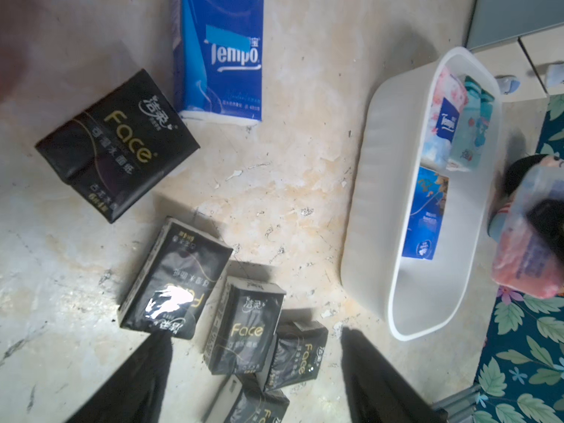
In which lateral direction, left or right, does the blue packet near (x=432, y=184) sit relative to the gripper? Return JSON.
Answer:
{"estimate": "right"}
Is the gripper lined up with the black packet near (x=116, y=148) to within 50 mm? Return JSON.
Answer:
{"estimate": false}
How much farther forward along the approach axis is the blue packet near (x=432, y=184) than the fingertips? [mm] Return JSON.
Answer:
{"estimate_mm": 140}
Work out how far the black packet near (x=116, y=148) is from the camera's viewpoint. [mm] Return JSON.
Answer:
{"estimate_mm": 125}
